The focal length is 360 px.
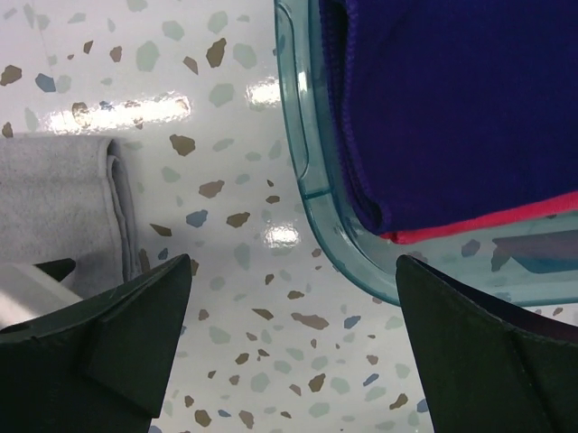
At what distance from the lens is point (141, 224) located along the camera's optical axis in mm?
280

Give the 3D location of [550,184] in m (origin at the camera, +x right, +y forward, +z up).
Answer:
(0.163, 0.226, 0.024)

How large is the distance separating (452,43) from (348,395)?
28.2cm

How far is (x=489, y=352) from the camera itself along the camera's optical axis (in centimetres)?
7.9

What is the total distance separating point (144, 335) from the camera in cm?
10.4

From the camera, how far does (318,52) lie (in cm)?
17.5

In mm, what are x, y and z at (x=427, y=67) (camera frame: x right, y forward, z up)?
(80, 215, 95)

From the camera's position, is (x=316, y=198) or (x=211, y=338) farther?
(x=211, y=338)

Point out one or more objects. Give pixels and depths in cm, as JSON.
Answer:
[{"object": "purple towel", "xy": [452, 100], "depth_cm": 22.2}, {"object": "hot pink towel", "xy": [506, 221], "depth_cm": 24.1}, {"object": "teal tray", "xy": [302, 162], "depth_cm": 18.1}]

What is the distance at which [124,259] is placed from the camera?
0.276 meters

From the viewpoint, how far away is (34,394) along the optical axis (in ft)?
0.203

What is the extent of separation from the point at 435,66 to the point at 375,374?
9.58 inches

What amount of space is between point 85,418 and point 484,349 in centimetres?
9.1

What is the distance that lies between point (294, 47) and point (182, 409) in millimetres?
313

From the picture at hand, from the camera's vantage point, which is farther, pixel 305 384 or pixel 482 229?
pixel 305 384

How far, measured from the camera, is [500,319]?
0.273 ft

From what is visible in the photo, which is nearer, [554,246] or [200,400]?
[554,246]

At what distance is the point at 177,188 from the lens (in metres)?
0.271
